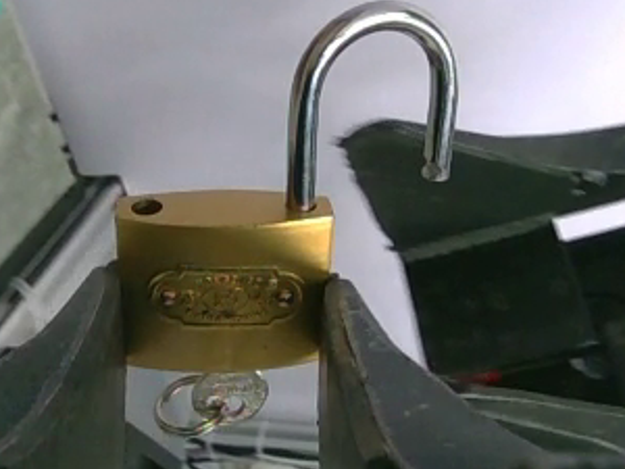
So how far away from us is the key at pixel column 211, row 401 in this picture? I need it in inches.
Around 6.0 inches
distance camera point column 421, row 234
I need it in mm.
Around 244 millimeters
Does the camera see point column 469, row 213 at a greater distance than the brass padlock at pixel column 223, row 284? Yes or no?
Yes
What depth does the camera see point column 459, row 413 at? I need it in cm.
Around 8.5 centimeters
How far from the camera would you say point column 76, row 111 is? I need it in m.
Around 0.668 meters
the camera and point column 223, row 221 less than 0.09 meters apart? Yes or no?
No
